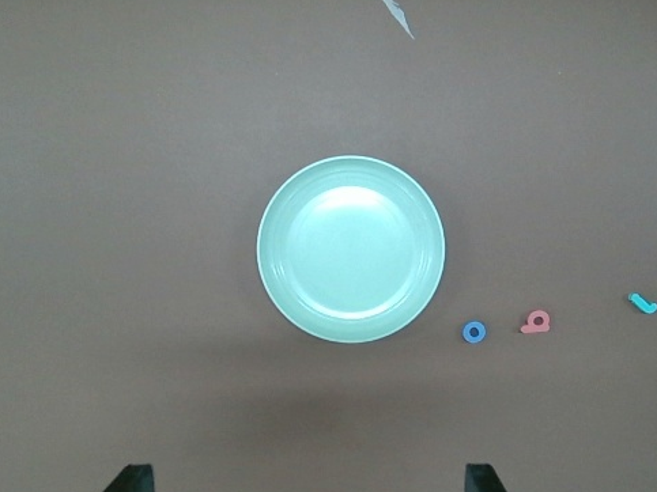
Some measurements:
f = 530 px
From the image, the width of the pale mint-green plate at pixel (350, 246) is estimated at 20 cm.
